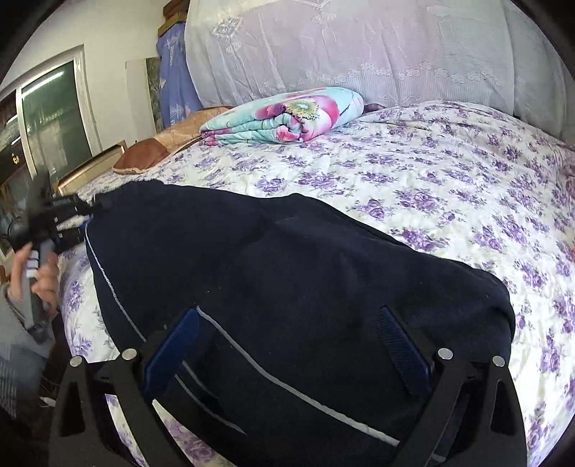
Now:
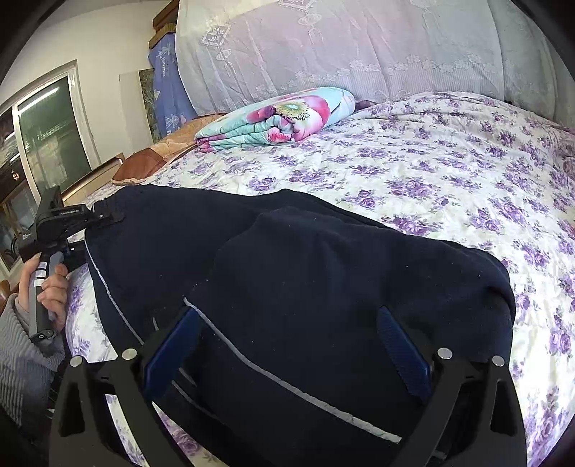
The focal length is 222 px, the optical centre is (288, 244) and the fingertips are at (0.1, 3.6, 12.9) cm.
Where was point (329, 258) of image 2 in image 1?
[347, 274]
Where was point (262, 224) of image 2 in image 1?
[277, 233]
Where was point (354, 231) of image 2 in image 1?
[371, 247]
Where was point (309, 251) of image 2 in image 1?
[327, 265]
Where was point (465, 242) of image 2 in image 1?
[470, 260]
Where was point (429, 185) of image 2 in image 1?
[436, 198]
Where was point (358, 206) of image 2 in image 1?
[367, 215]
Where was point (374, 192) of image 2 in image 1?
[384, 202]
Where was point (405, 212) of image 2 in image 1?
[413, 225]
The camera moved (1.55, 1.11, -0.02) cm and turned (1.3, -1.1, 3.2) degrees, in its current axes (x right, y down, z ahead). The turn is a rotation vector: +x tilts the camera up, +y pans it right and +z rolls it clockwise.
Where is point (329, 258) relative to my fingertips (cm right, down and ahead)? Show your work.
In image 1: (347, 274)
Lens distortion: small
Without the rotation = (347, 274) rotated by (-1.3, 1.1, -3.2) degrees = (354, 276)
Shift in x = 354 - 329 = 25 px
Pixels from centre = 354 - 288 = 66 px
Depth = (focal length * move right - pixels from centre * move ahead) / shift = (222 * 1.55 - 66 * (-0.02)) / 25 = (344.1 - (-1.32)) / 25 = 345.42 / 25 = 13.8 cm
Right of the camera = (x - centre x) * depth / focal length = (329 - 288) * 13.8 / 222 = 2.5 cm
Down from the camera = (y - centre y) * depth / focal length = (258 - 244) * 13.8 / 222 = 0.9 cm
Offset = (right, down, depth) - fingertips = (2.5, 0.9, 13.8) - (0.1, 3.6, 12.9) = (2.4, -2.7, 0.9) cm
Is that point where the fingertips would close? no
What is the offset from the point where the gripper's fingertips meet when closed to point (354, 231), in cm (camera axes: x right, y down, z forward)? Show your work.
In image 1: (371, 247)
Lens distortion: too large to triangulate
Depth by eye ≈ 15.2 cm
Right of the camera = (x - centre x) * depth / focal length = (354 - 288) * 15.2 / 222 = 4.5 cm
Down from the camera = (y - centre y) * depth / focal length = (231 - 244) * 15.2 / 222 = -0.9 cm
Offset = (right, down, depth) - fingertips = (4.5, -0.9, 15.2) - (0.1, 3.6, 12.9) = (4.4, -4.5, 2.3) cm
Is that point where the fingertips would close? no
